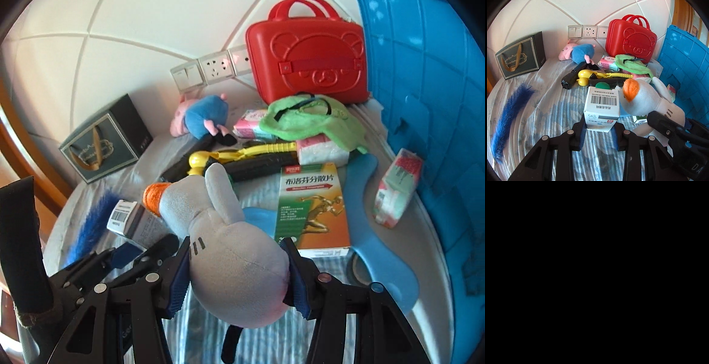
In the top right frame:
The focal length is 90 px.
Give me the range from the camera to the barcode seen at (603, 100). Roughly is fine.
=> It's roughly 7 cm from the lens.
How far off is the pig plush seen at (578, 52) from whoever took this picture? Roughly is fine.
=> About 32 cm from the camera.
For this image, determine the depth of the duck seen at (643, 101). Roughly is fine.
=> It's about 9 cm away.
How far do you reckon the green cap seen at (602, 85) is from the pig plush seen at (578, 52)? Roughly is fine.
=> They're about 20 cm apart.
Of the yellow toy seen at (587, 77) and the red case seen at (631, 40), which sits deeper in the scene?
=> The more distant is the red case.
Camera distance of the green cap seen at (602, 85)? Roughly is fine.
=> Around 24 cm.
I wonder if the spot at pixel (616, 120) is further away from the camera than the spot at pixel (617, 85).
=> no
